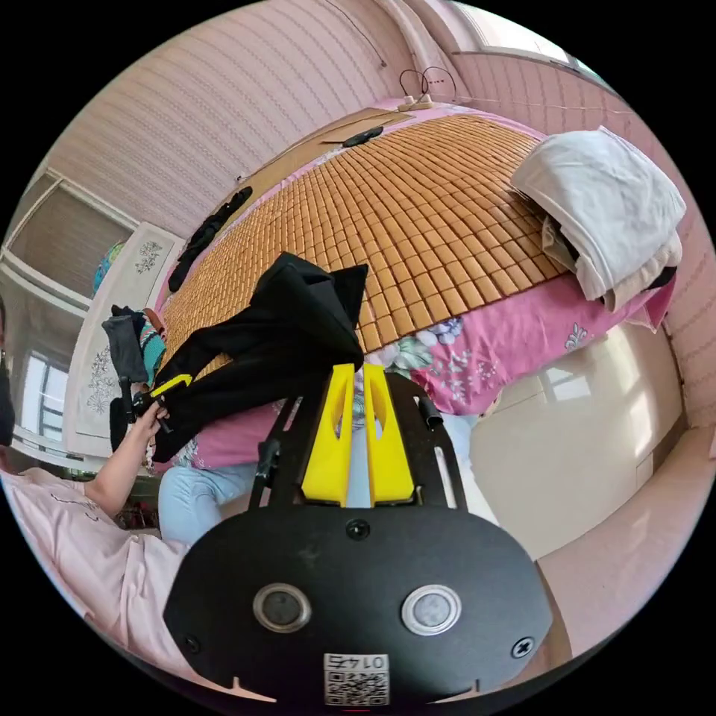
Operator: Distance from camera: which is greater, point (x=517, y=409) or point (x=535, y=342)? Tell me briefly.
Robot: From the camera's viewpoint, the farther of point (x=517, y=409) and point (x=535, y=342) is point (x=517, y=409).
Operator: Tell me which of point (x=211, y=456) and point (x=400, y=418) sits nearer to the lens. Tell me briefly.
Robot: Between point (x=211, y=456) and point (x=400, y=418), the one that comes first in depth is point (x=400, y=418).
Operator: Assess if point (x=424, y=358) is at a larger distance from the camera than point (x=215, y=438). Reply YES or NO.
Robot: NO.
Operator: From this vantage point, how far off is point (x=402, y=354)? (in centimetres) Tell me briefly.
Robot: Point (x=402, y=354) sits 23.5cm from the camera.
